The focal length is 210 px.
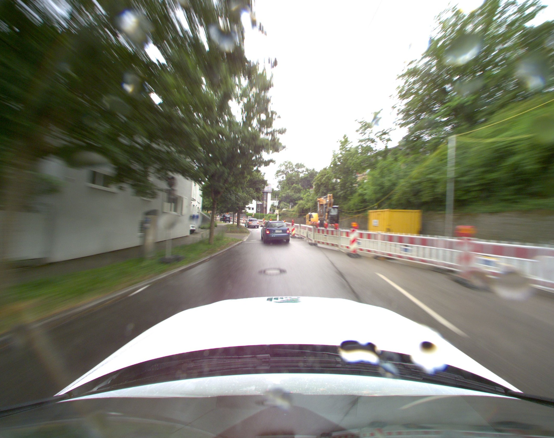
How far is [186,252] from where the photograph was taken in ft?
27.8

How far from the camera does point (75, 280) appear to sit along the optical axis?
466 centimetres

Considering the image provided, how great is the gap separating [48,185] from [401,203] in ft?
65.1

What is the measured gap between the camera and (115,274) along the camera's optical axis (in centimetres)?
515

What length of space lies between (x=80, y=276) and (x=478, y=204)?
50.7ft

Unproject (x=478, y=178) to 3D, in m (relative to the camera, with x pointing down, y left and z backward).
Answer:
(-1.85, -9.33, -9.78)

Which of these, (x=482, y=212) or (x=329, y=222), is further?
(x=329, y=222)

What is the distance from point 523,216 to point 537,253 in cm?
475

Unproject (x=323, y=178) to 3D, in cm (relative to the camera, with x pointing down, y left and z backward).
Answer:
(-544, -606, -2926)

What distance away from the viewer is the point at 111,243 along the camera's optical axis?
8.50 m

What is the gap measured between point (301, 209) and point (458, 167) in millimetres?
29938

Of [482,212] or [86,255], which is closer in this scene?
[86,255]

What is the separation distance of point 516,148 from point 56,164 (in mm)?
16248

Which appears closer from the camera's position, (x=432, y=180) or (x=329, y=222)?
(x=432, y=180)

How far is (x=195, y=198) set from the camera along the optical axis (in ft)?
103

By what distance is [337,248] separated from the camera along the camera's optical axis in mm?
10695

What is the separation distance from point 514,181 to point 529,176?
0.47 meters

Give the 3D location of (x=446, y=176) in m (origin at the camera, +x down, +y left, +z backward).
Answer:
(-2.18, -8.85, -11.07)

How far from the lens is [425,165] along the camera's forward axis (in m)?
12.5

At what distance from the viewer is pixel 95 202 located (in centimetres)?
778

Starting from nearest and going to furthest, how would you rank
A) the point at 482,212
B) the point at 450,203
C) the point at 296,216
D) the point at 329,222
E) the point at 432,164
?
1. the point at 482,212
2. the point at 450,203
3. the point at 432,164
4. the point at 329,222
5. the point at 296,216

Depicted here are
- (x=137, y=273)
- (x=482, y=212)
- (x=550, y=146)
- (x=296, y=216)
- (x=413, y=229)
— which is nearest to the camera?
(x=137, y=273)

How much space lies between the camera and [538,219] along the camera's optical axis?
24.4 feet
